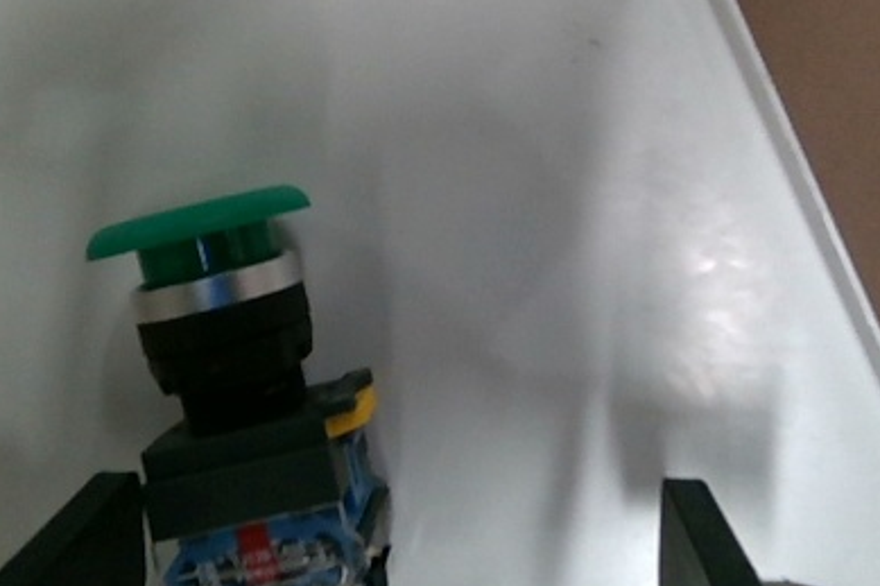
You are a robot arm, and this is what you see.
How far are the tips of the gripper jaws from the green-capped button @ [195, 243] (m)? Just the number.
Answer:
0.062
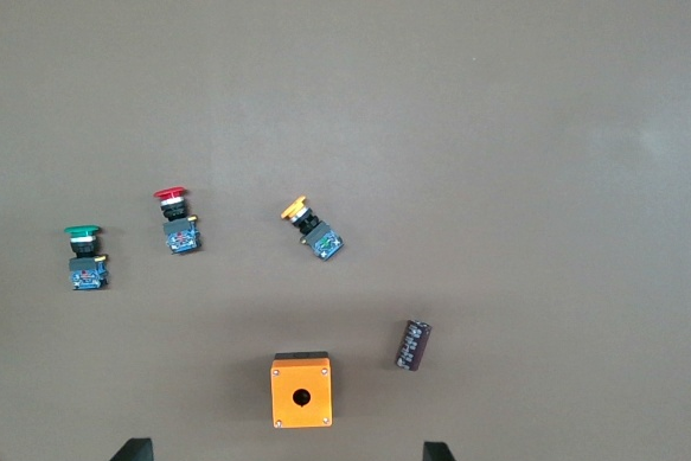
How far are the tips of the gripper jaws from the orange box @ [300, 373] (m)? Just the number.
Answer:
0.397
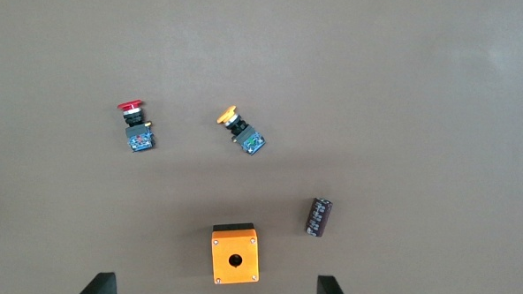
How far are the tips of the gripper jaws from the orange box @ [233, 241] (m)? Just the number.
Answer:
0.384
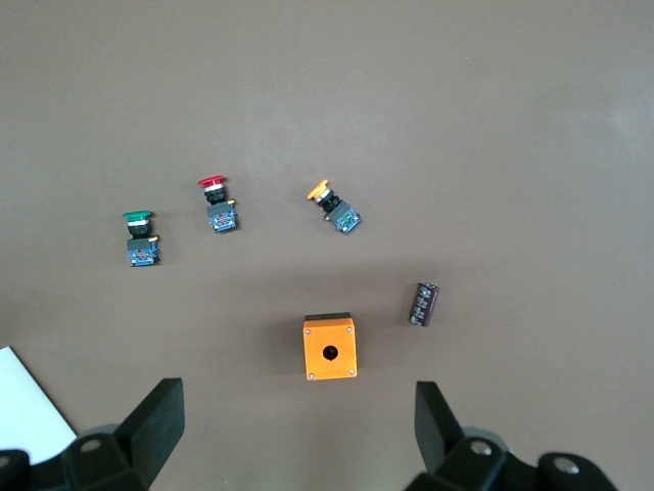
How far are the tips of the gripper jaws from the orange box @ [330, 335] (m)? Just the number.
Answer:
0.400
